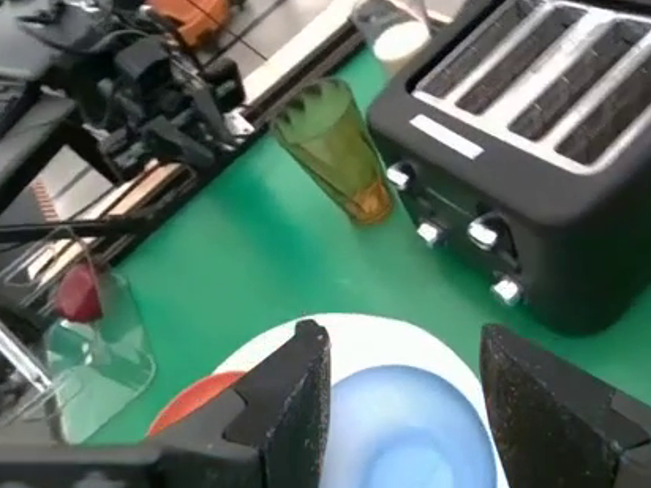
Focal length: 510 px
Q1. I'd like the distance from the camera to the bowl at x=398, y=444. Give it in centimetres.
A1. Around 44.4 centimetres

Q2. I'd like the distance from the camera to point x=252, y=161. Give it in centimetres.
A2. Around 82.7 centimetres

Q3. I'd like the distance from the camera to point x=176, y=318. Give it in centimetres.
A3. Around 70.8 centimetres

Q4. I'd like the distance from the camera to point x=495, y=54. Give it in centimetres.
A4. Around 43.9 centimetres

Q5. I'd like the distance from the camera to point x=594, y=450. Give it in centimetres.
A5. Around 6.2 centimetres

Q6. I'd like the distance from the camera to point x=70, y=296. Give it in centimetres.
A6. Around 71.7 centimetres

